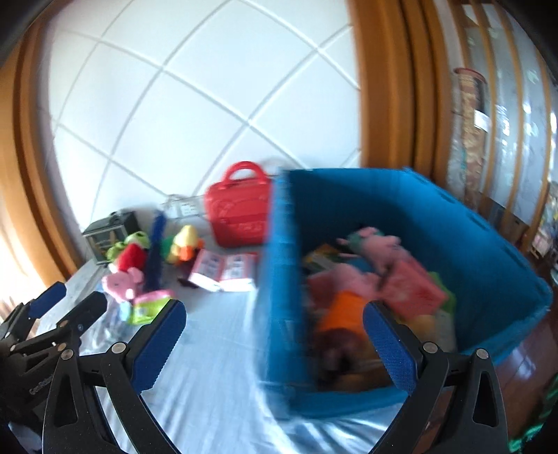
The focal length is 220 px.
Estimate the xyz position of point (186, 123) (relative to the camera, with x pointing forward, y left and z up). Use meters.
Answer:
(0.674, 0.329, 0.426)

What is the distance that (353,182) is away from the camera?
58.4 cm

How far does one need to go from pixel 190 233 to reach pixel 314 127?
60.5 centimetres

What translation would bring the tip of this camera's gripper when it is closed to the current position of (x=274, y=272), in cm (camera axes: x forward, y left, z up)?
(8.9, 0.2, 0.1)

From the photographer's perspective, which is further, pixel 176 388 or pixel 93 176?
pixel 93 176

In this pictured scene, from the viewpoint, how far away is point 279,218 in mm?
316

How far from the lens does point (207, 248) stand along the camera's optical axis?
81.2cm

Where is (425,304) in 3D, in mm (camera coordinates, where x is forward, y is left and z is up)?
(292, -260, -114)

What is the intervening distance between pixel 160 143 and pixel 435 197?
0.915 metres

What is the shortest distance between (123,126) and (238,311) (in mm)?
818

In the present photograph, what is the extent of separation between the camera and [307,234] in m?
0.664

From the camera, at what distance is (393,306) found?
1.132ft

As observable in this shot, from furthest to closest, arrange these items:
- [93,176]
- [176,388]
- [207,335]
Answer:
1. [93,176]
2. [207,335]
3. [176,388]

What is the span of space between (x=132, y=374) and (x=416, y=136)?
101.5cm

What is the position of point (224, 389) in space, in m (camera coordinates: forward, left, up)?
(0.364, 0.106, -0.317)

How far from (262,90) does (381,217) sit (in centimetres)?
61.0

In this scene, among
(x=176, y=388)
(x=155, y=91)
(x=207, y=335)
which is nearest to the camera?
(x=176, y=388)

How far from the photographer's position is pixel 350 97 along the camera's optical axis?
27.49 inches

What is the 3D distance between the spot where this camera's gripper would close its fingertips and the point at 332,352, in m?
0.226

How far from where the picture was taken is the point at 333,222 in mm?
641

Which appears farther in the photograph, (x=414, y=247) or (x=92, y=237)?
(x=92, y=237)

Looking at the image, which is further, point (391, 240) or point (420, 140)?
point (420, 140)

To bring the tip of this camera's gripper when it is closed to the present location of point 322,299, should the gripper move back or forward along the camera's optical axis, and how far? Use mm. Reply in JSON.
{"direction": "forward", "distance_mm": 283}

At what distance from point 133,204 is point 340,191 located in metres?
0.832

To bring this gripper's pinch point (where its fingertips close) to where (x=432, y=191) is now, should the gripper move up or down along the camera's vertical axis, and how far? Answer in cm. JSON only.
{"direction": "up", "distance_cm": 15.2}

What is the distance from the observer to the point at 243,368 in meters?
0.405

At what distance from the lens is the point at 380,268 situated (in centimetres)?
44.0
